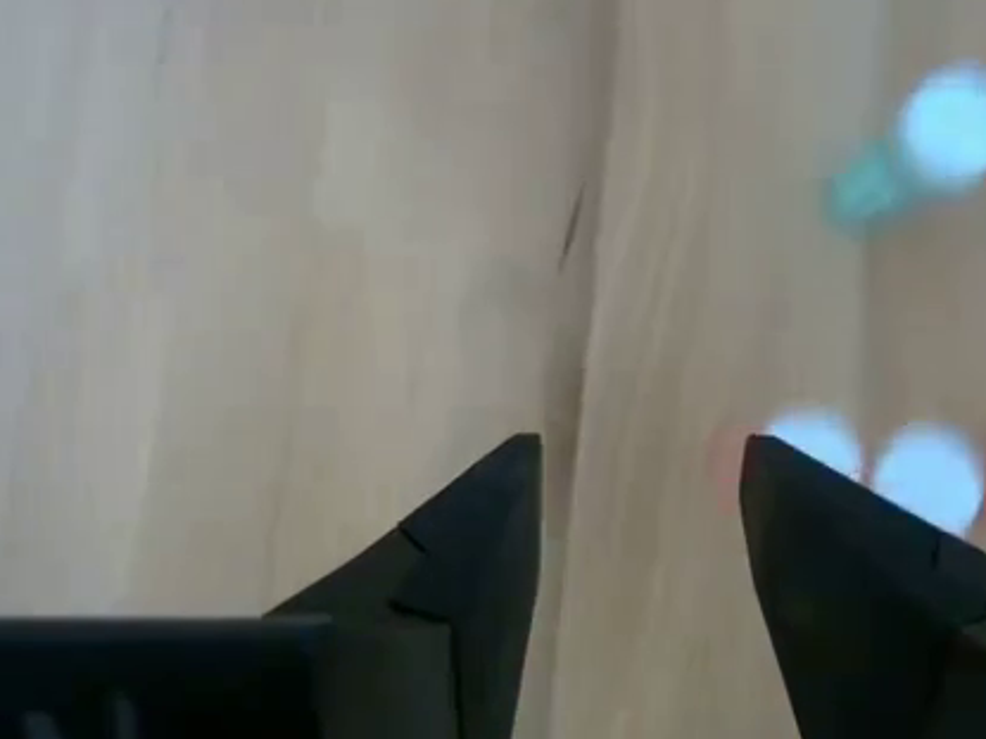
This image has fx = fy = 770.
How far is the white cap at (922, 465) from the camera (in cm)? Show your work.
Physical span ≈ 2.5 cm
Edges: (886, 447), (981, 495)
Span in the image = √((981 − 886)² + (495 − 447)²) = 106 px
Depth = focal length × physical span ÷ span in the image = 770 × 2.5 ÷ 106 = 18.2 cm
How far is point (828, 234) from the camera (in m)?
0.252
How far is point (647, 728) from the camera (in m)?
0.237
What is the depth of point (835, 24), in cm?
25.9
